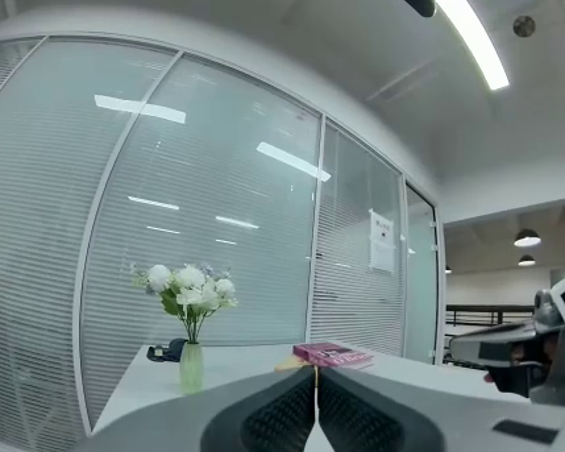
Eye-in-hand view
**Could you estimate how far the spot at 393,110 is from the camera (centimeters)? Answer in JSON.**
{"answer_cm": 228.9}

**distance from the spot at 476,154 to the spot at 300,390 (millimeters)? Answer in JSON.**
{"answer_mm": 3655}

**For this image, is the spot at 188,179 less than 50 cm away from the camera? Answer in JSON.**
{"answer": false}

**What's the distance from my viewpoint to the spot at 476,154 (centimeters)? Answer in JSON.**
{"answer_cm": 212.6}

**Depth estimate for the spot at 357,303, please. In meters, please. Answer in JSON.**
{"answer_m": 1.237}

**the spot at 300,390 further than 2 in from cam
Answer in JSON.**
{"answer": true}

